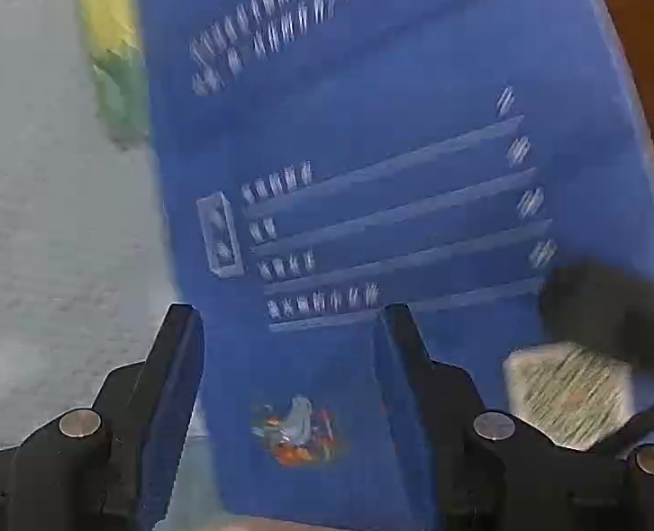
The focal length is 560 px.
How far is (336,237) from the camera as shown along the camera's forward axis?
154mm

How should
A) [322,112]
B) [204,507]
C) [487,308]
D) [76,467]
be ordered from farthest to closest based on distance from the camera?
[204,507]
[322,112]
[487,308]
[76,467]

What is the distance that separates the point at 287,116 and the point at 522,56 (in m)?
0.071

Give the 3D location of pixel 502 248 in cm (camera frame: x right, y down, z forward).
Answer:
(4.1, -0.3, 12.6)

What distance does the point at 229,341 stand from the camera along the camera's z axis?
0.186m

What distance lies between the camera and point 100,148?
188 mm

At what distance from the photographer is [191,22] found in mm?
178

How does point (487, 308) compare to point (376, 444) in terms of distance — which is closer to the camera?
point (487, 308)

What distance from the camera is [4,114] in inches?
6.47

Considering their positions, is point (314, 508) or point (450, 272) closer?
point (450, 272)

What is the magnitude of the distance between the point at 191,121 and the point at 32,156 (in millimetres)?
58

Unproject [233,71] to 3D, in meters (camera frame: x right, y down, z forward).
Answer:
(-0.030, -0.062, 0.169)

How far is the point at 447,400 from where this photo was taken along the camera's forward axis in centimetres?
8.7

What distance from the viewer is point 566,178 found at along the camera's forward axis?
4.49 inches

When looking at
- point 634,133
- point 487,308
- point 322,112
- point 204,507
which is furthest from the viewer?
point 204,507

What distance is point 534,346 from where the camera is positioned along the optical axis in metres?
0.124

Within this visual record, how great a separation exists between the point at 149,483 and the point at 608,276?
0.302 feet

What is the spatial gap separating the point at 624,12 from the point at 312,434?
739mm

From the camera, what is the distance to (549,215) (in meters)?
0.118

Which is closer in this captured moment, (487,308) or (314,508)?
(487,308)

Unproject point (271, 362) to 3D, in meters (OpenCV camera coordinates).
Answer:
(-0.017, 0.031, 0.174)

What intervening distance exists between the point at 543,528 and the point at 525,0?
4.24 inches

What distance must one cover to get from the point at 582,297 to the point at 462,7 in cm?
7.3
